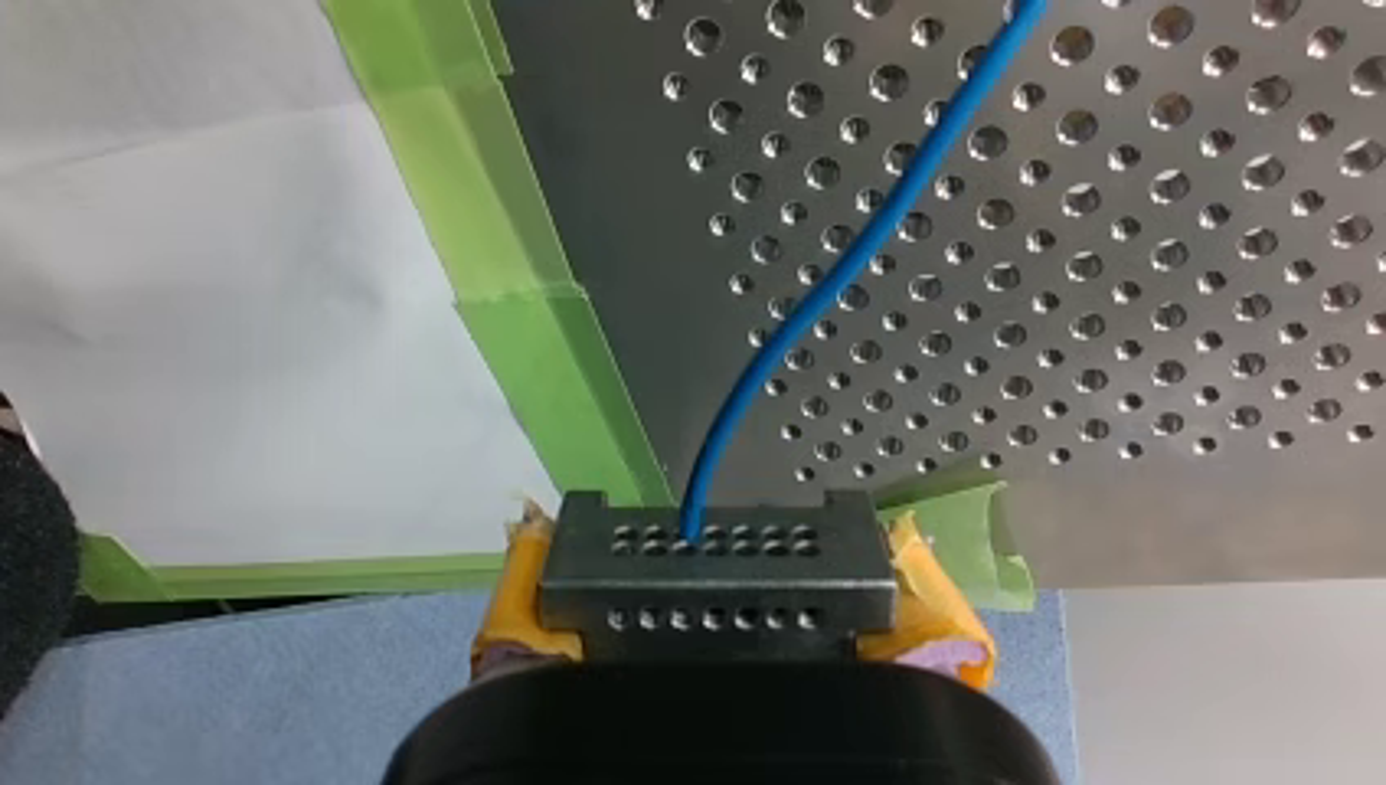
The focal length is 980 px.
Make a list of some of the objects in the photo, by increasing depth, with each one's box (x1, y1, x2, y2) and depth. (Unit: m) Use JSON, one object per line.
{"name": "green tape", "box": [327, 0, 673, 504], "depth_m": 0.255}
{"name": "green tape", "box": [879, 481, 1036, 612], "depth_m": 0.337}
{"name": "white paper sheet", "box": [0, 0, 556, 566], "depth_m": 0.344}
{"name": "green tape", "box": [82, 533, 503, 602], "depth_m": 0.485}

